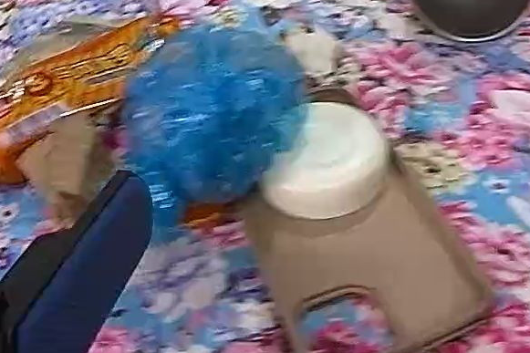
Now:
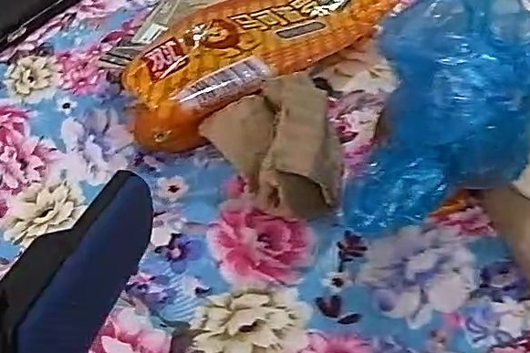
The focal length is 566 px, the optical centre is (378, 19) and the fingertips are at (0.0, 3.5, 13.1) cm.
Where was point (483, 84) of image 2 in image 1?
[190, 113]
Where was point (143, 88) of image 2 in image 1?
out of view
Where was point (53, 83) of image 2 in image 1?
out of view
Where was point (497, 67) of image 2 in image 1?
[202, 97]
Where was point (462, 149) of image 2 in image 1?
[180, 169]
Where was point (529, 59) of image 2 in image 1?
[237, 89]
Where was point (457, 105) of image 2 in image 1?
[171, 132]
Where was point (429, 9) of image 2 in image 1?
[168, 51]
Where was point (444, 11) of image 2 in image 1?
[177, 51]
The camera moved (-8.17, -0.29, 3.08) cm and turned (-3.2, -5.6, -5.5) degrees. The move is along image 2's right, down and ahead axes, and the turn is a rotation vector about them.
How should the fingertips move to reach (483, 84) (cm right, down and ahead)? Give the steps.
In image 1: (190, 113)
Lens distortion: small
With the camera's turn undone = (190, 113) rotated by (3.2, 5.6, 5.5) degrees = (244, 64)
Parallax in x = 244 − 483 = -239 px
Pixels from centre = 244 − 378 = -134 px
Depth = (focal length × move right − pixels from centre × move ahead) / parallax = (566 × (-8.17) − (-134) × 3.08) / (-239) = (-4624.22 − (-412.72)) / (-239) = -4211.5 / (-239) = 17.6 cm
Right of the camera = (x − centre x) × depth / focal length = (483 − 378) × 17.6 / 566 = 3.3 cm
Down from the camera = (y − centre y) × depth / focal length = (84 − 19) × 17.6 / 566 = 2.0 cm
From the fingertips = (right, down, depth) − fingertips = (3.3, 2.0, 17.6) − (0.0, 3.5, 13.1) = (3.3, -1.5, 4.5) cm
Would the fingertips close on that exact spot? no
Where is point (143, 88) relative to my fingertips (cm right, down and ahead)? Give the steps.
In image 1: out of view, so can't triangulate
Estimated depth ≈ 19.9 cm
Right of the camera ≈ -8.8 cm
Down from the camera ≈ 2.6 cm
From the fingertips = (right, down, depth) − fingertips = (-8.8, 2.6, 19.9) − (0.0, 3.5, 13.1) = (-8.8, -0.9, 6.8) cm
Would the fingertips close on that exact spot? no
